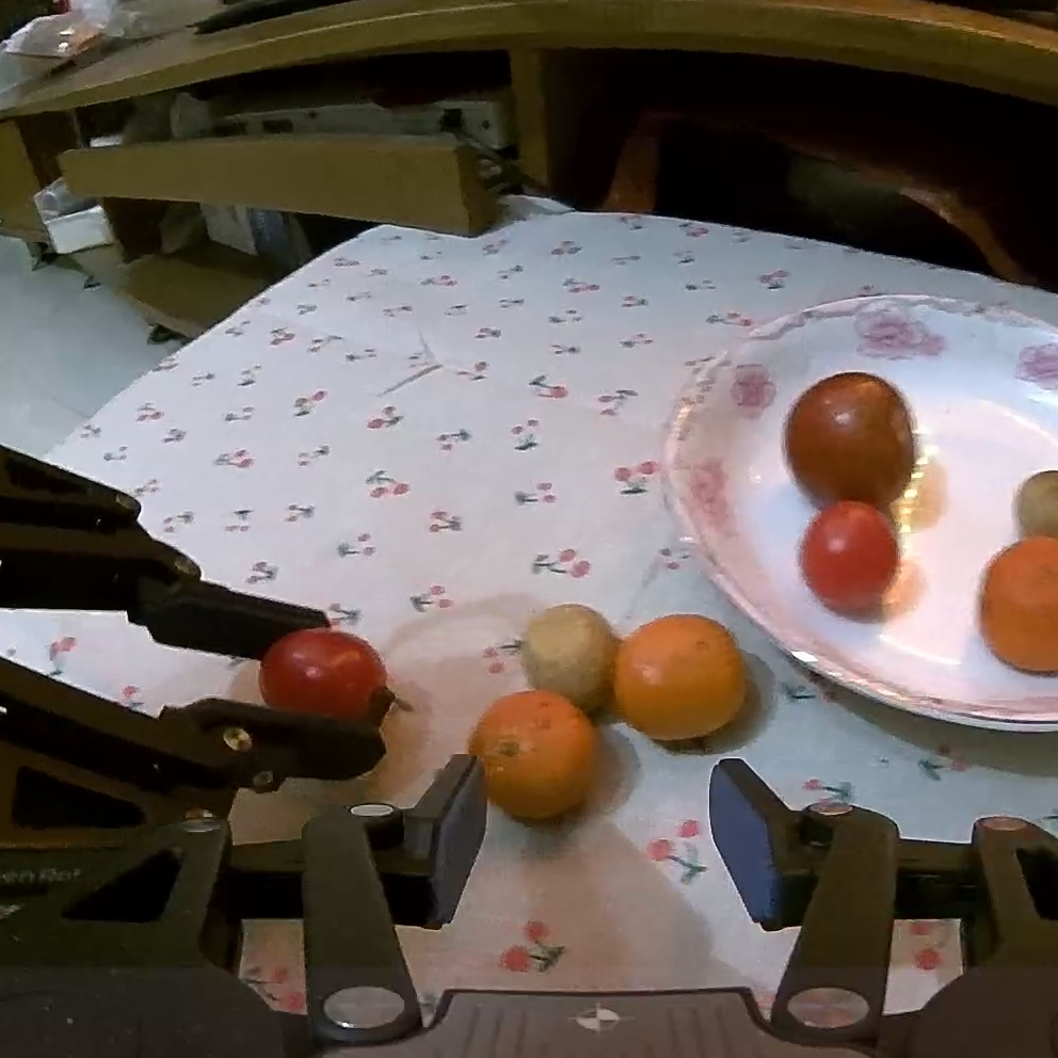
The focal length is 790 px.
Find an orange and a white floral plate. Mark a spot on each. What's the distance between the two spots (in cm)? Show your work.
Orange: at (676, 668), depth: about 18.6 cm
White floral plate: at (1008, 398), depth: about 25.5 cm
Gap in the image plane: about 15.6 cm
Depth gap = 25.5 - 18.6 = 6.9 cm
Straight-line distance = sqrt(gap in the image plane^2 + depth gap^2) = sqrt(15.6^2 + 6.9^2) = 17.1 cm
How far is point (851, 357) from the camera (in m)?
0.268
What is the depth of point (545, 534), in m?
0.255
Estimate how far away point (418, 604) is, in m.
0.241
